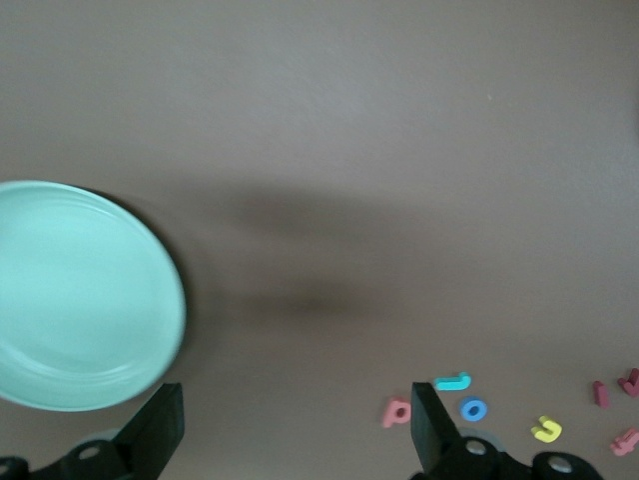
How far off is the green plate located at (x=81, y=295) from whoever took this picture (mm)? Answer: roughly 331 millimetres
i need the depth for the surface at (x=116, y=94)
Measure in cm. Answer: roughly 29.7 centimetres
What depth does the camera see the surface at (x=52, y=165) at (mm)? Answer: roughly 308 millimetres
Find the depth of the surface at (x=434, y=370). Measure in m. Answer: roughly 0.376 metres
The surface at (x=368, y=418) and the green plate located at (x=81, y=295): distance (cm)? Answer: roughly 29.1 centimetres
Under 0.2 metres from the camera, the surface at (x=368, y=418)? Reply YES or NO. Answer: NO
